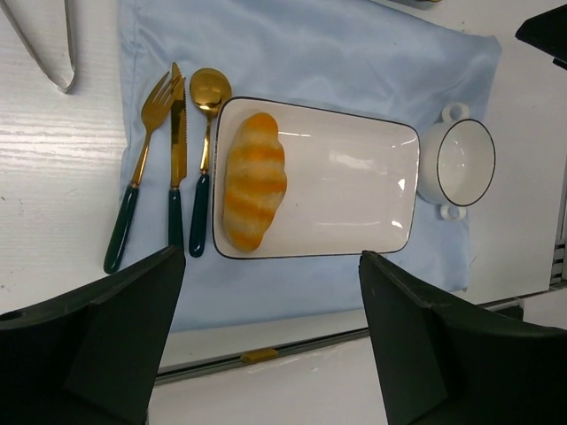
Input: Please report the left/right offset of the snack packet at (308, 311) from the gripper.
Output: I don't see the snack packet anywhere in the frame.
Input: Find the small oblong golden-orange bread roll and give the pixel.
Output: (254, 181)
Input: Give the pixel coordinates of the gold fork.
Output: (139, 169)
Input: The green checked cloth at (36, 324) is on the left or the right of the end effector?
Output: The camera can't see the green checked cloth from here.
